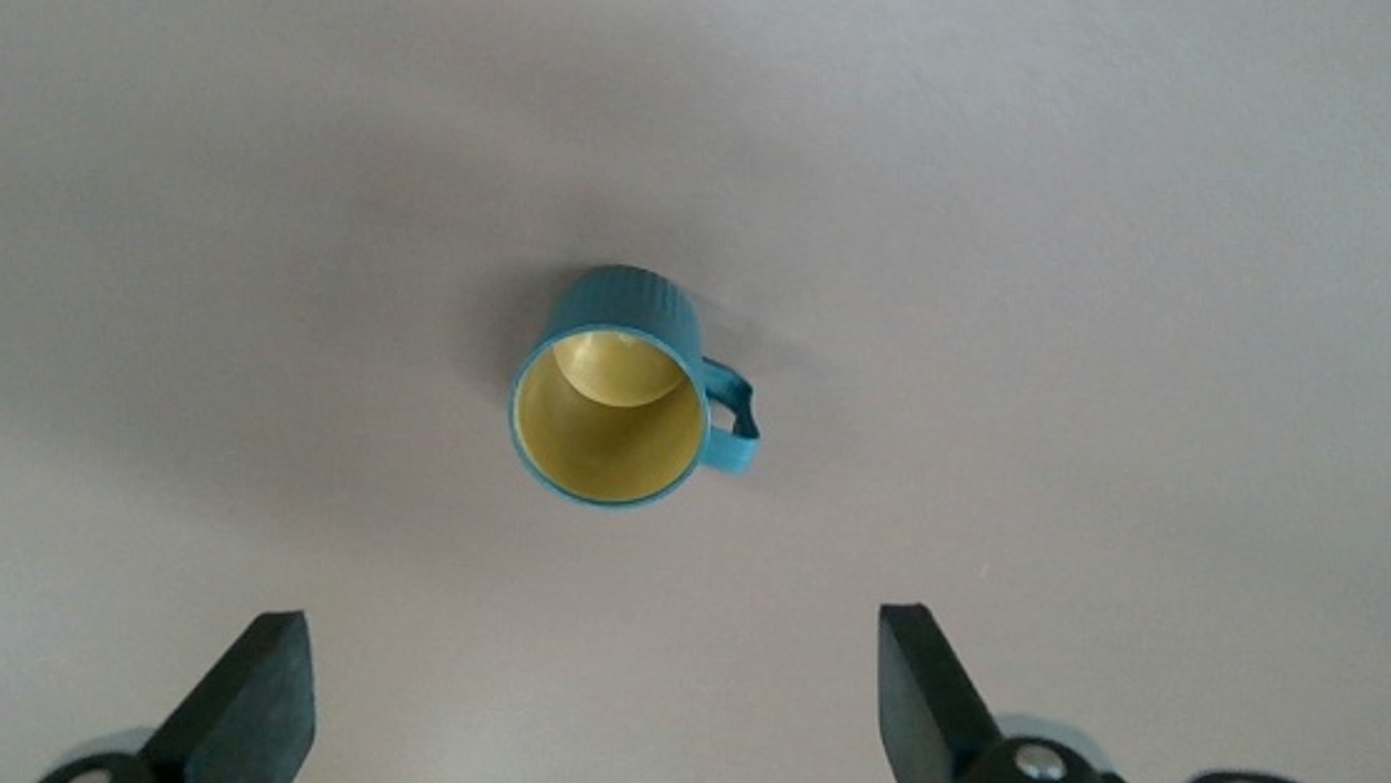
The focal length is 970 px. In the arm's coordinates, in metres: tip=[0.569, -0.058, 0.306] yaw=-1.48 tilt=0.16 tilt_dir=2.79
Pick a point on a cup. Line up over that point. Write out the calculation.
Cup: pixel (616, 392)
Going straight down, the gripper lands at: (676, 228)
Offset right in the picture ~ -0.030 m
Offset up in the picture ~ -0.082 m
Picture right, in the arm's axes = (cos(yaw), sin(yaw)) = (cos(-1.48), sin(-1.48)) = (0.091, -0.996)
Picture up, in the arm's axes = (-sin(yaw), cos(yaw)) = (0.996, 0.091)
Move = offset right * picture right + offset up * picture up = -0.030 * (0.091, -0.996) + (-0.082) * (0.996, 0.091) = (-0.084, 0.022) m
Goal = tip + move = (0.569, -0.058) + (-0.084, 0.022) = (0.485, -0.036) m
Distance to move = sqrt((-0.084)**2 + 0.022**2) = 0.087 m
Lined up already (within 0.02 m)? 0.087 >= 0.02, so no
